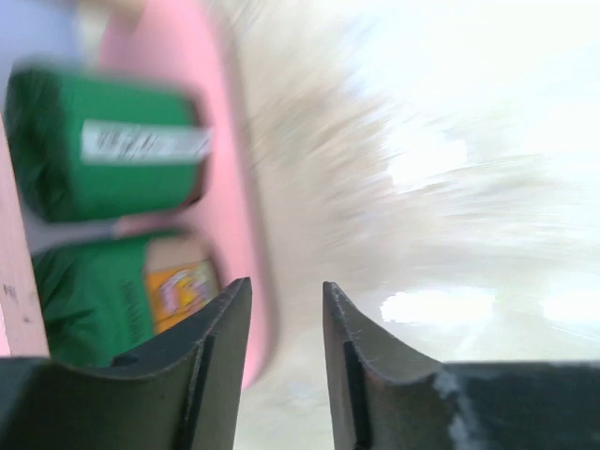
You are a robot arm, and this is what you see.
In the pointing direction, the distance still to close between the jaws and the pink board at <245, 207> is 0.136 m.
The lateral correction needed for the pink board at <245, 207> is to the left.
